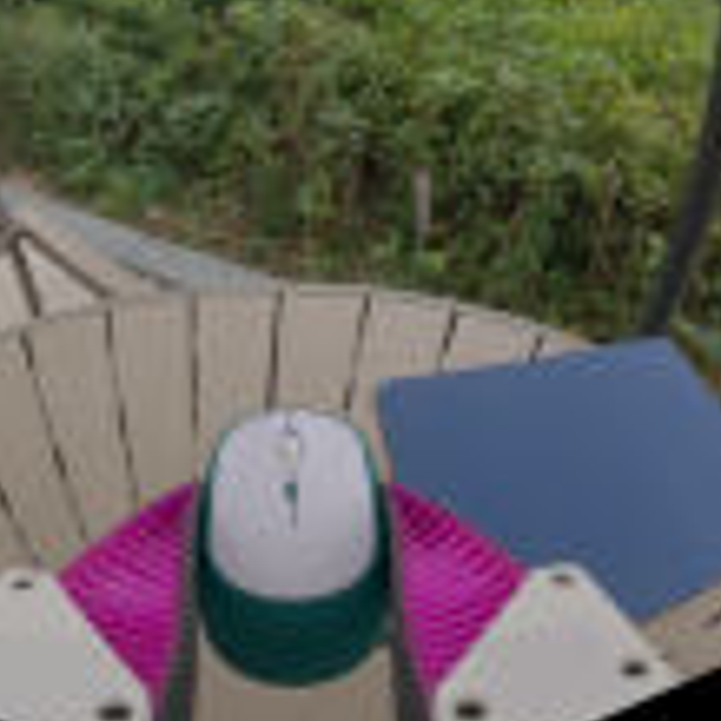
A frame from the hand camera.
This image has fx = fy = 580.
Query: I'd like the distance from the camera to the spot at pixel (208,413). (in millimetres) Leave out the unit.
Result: 360
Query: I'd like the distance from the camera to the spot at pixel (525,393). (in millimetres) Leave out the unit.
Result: 381
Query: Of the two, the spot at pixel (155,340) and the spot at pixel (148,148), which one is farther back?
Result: spot at pixel (148,148)
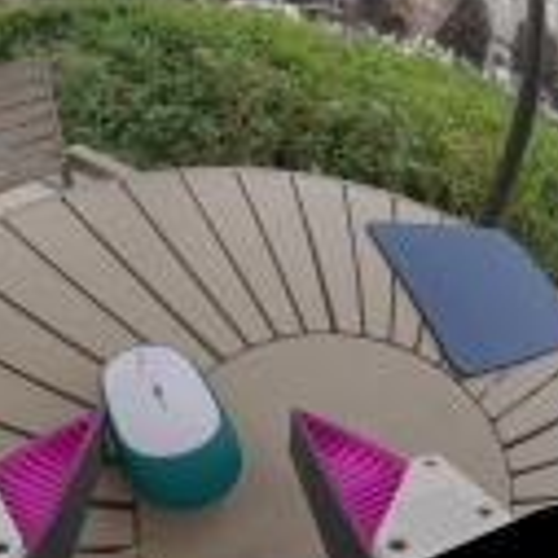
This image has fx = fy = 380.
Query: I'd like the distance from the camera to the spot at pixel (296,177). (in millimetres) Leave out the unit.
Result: 480
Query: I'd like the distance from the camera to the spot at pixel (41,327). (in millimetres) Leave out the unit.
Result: 226
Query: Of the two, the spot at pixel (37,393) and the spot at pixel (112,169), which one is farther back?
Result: spot at pixel (112,169)
